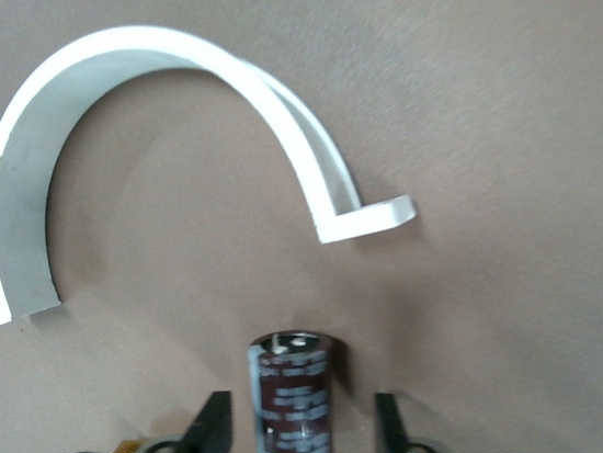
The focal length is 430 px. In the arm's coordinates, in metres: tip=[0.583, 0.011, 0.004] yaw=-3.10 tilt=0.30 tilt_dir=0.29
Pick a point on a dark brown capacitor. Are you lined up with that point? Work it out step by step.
Dark brown capacitor: at (294, 412)
Spot straight below the gripper: (301, 428)
Error right in the image ~ 0.004 m
Error up in the image ~ 0.015 m
Image right, in the arm's axes = (cos(yaw), sin(yaw)) = (cos(-3.10), sin(-3.10)) = (-0.999, -0.042)
Image up, in the arm's axes = (-sin(yaw), cos(yaw)) = (0.042, -0.999)
Move = error right * image right + error up * image up = 0.004 * (-0.999, -0.042) + 0.015 * (0.042, -0.999) = (-0.003, -0.015) m
Goal = tip + move = (0.583, 0.011) + (-0.003, -0.015) = (0.580, -0.004) m
Distance to move = sqrt((-0.003)**2 + (-0.015)**2) = 0.015 m
Lined up (within 0.02 m)? 0.015 < 0.02, so yes
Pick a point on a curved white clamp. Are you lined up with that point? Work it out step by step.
Curved white clamp: at (97, 71)
Spot straight below the gripper: (301, 428)
Error right in the image ~ -0.075 m
Error up in the image ~ 0.137 m
Image right, in the arm's axes = (cos(yaw), sin(yaw)) = (cos(-3.10), sin(-3.10)) = (-0.999, -0.042)
Image up, in the arm's axes = (-sin(yaw), cos(yaw)) = (0.042, -0.999)
Move = error right * image right + error up * image up = -0.075 * (-0.999, -0.042) + 0.137 * (0.042, -0.999) = (0.081, -0.134) m
Goal = tip + move = (0.583, 0.011) + (0.081, -0.134) = (0.664, -0.123) m
Distance to move = sqrt(0.081**2 + (-0.134)**2) = 0.157 m
Lined up (within 0.02 m)? 0.157 >= 0.02, so no
